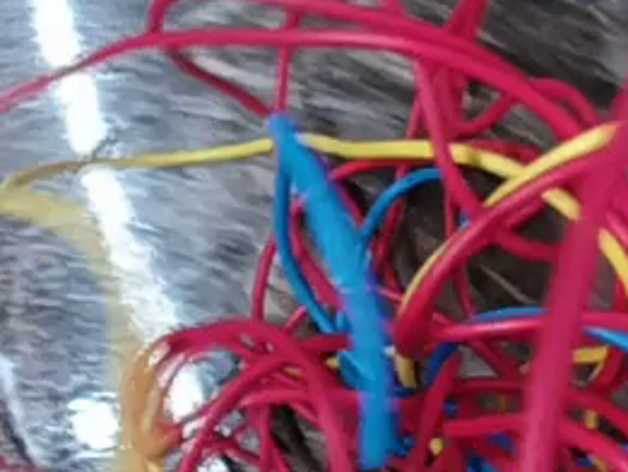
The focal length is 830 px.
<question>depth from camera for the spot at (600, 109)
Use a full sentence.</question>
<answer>Seen from the camera, the spot at (600, 109) lies at a depth of 12.0 centimetres.</answer>
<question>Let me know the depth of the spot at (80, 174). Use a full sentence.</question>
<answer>The spot at (80, 174) lies at roughly 13.7 centimetres from the camera.</answer>
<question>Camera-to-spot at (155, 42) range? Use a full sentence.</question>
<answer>The spot at (155, 42) lies at roughly 13.2 centimetres from the camera.</answer>
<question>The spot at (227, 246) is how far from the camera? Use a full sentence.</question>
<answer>From the viewpoint of this photo, the spot at (227, 246) is 13.4 centimetres away.</answer>
